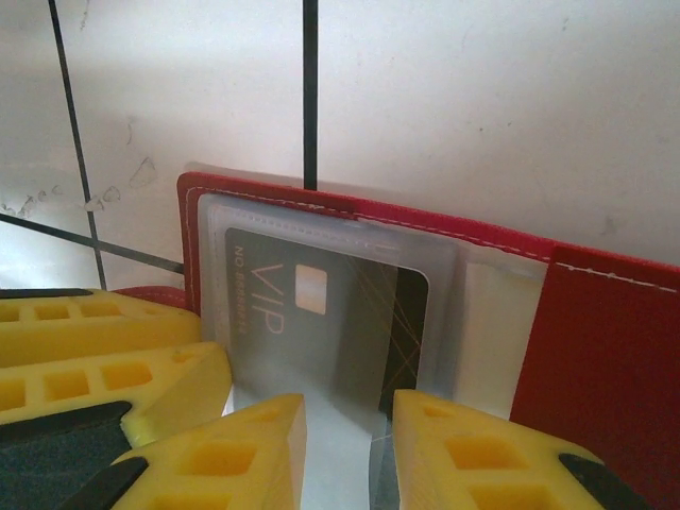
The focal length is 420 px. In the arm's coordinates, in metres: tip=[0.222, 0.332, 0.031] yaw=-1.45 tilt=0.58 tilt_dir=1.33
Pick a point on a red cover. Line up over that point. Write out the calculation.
Red cover: at (600, 374)
Going straight down, the gripper lands at: (364, 398)
Gap right in the picture ≈ 0.046 m
Gap up in the picture ≈ 0.014 m
Picture right, in the arm's axes = (cos(yaw), sin(yaw)) = (cos(-1.45), sin(-1.45)) = (0.121, -0.993)
Picture up, in the arm's axes = (-sin(yaw), cos(yaw)) = (0.993, 0.121)
Move = gap right × picture right + gap up × picture up = 0.046 × (0.121, -0.993) + 0.014 × (0.993, 0.121) = (0.019, -0.044) m
Target = tip + move = (0.222, 0.332) + (0.019, -0.044) = (0.241, 0.288) m
Distance to move = √(0.019² + (-0.044)²) = 0.048 m
Lined up before the move (within 0.02 m)? 0.048 ≥ 0.02, so no
